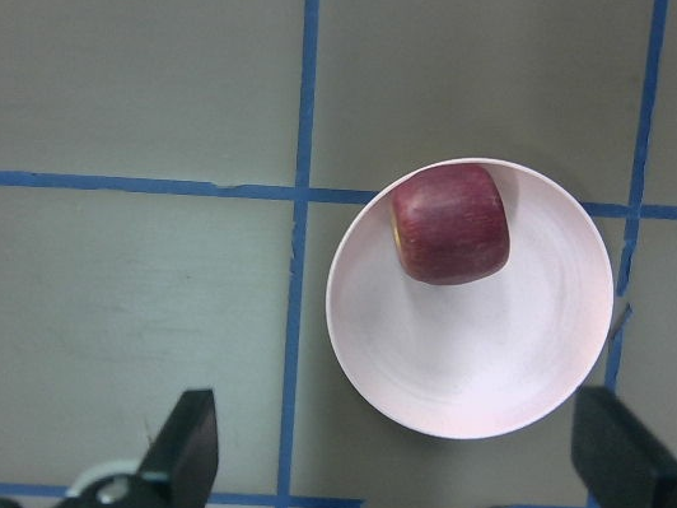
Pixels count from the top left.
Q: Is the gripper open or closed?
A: The gripper is open.
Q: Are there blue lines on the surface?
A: Yes, there are blue lines on the surface.
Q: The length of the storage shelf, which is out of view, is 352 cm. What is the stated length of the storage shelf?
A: 352 cm
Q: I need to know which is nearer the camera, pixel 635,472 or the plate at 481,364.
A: Pixel 635,472
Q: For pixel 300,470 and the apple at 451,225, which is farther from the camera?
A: Pixel 300,470
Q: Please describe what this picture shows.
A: The picture shows a dark red, apple-like object resting in a round, pale pinkish-white dish on a flat surface, with two dark gripper fingers at the lower edge.
